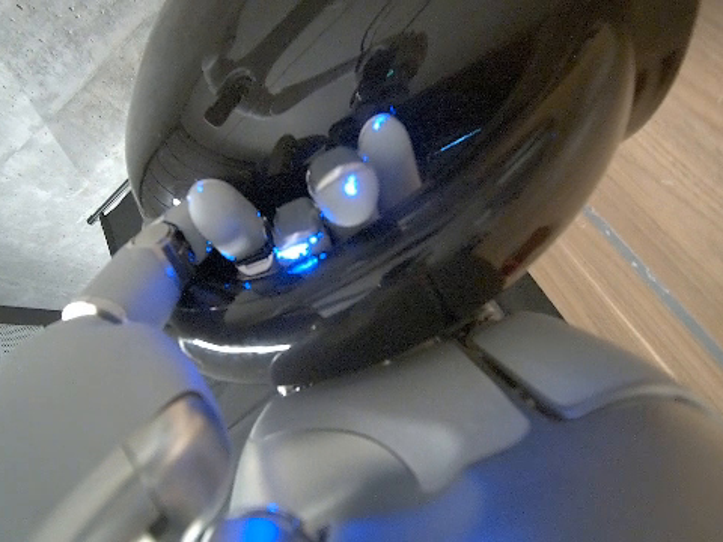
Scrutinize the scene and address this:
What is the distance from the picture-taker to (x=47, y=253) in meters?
1.075

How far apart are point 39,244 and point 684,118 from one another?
1.553 meters

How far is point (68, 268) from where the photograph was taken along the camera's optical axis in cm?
118.4

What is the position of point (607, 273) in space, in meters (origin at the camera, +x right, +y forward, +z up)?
(0.284, 0.445, -0.003)

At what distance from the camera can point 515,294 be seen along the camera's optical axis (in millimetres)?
646

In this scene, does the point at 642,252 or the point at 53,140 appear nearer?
the point at 642,252

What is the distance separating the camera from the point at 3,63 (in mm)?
644

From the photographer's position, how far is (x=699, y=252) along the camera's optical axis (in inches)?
12.45

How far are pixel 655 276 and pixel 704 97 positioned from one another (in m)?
0.183

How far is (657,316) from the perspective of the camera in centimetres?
41.1

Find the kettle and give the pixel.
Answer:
[424, 151]

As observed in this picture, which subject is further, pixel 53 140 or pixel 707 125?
pixel 53 140

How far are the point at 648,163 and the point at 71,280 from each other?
1.726m

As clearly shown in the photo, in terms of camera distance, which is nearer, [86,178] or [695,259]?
[695,259]

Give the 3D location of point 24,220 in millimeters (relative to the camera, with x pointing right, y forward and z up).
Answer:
(-1085, 930, 151)

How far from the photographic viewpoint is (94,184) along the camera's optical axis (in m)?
0.991

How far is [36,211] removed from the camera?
0.938 metres

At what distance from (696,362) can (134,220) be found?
118.4 centimetres
